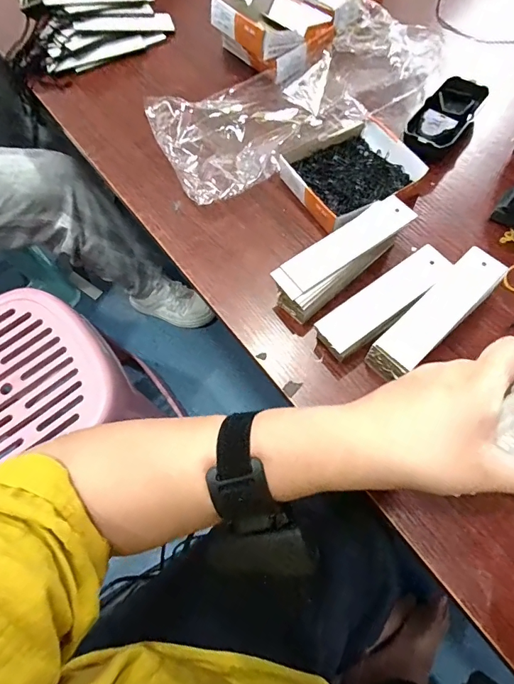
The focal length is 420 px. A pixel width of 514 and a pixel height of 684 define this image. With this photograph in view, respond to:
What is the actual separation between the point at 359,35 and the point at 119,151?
329 mm

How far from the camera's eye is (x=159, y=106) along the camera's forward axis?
471 mm

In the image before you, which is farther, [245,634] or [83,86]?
[83,86]

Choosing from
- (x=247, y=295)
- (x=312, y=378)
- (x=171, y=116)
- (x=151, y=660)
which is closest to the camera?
(x=151, y=660)

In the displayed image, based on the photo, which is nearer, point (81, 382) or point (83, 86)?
point (83, 86)

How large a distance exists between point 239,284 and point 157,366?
79.3 centimetres

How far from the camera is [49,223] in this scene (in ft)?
2.740

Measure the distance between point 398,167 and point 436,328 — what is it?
19.8 centimetres

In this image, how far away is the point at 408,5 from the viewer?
0.560 metres

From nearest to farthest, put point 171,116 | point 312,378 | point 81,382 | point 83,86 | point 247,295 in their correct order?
point 312,378
point 247,295
point 171,116
point 83,86
point 81,382

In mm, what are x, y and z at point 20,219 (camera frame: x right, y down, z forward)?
(-454, -236, 806)

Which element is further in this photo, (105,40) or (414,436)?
(105,40)

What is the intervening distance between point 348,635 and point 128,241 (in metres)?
0.849

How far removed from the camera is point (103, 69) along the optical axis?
21.70 inches

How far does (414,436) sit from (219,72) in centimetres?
53.2

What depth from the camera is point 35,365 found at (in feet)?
2.194

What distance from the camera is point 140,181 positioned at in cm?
45.5

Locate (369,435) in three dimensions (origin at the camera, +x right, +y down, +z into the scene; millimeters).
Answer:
(65, 54, 244)

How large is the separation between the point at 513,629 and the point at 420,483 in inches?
5.20

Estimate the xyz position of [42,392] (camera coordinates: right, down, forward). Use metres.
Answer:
(-0.329, 0.077, 0.648)

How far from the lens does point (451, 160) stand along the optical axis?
438 millimetres

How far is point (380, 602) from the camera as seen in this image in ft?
1.362

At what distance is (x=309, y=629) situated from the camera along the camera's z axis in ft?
1.289
